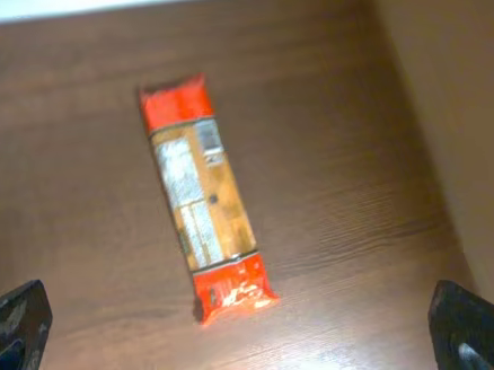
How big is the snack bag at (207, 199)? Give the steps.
True span ≈ 28.8 cm
Edge pixels: (176, 86), (238, 308)
Span in pixels = √((238 − 176)² + (308 − 86)²) = 230 px
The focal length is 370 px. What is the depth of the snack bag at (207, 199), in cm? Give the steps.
Distance = focal length × true span ÷ span in pixels = 370 × 28.8 ÷ 230 = 46.3 cm
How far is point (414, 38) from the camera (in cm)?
54.1
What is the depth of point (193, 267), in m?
0.439
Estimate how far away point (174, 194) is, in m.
0.449
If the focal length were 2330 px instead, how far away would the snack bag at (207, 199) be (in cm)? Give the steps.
Distance = focal length × true span ÷ span in pixels = 2330 × 28.8 ÷ 230 = 291.8 cm
